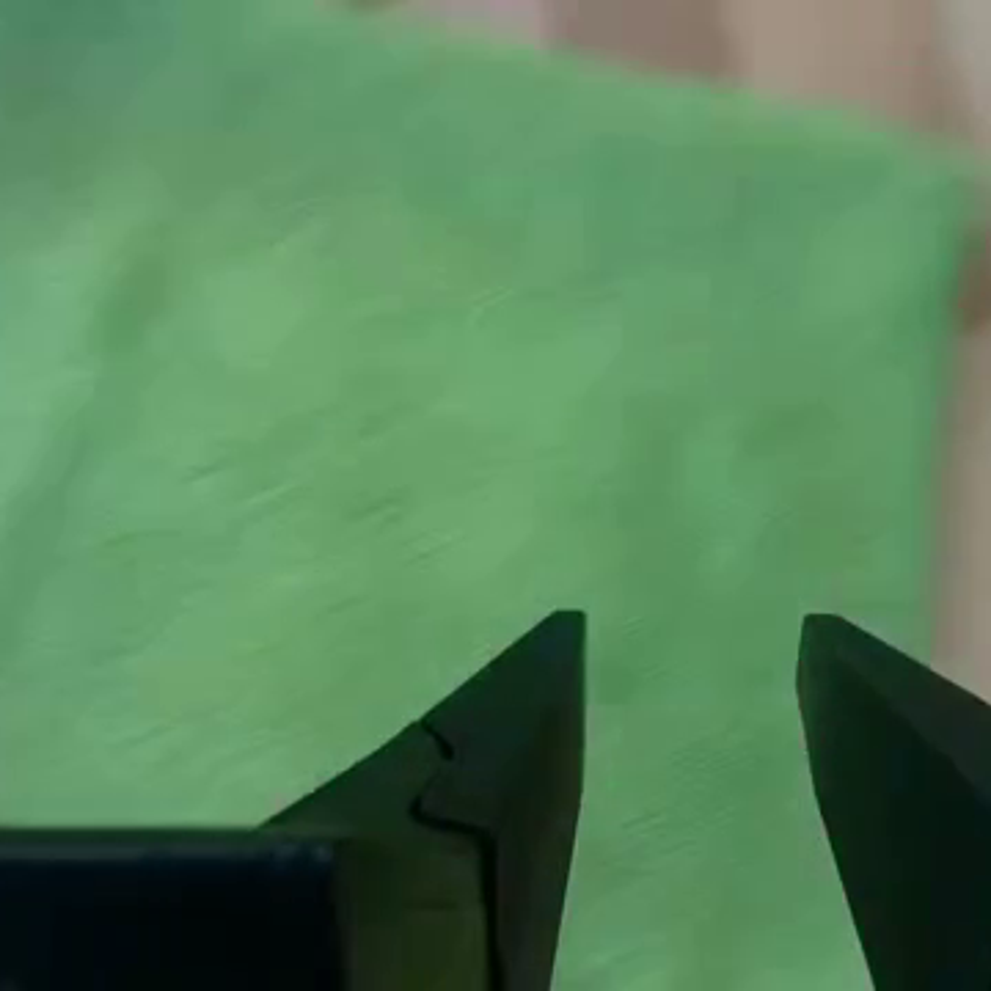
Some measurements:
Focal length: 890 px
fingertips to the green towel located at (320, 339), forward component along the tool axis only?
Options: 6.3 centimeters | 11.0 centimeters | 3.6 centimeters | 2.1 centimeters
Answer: 6.3 centimeters
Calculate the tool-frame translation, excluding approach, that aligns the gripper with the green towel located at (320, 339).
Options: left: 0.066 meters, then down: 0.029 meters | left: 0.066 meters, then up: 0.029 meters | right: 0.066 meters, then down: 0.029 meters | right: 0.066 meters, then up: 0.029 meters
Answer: left: 0.066 meters, then up: 0.029 meters
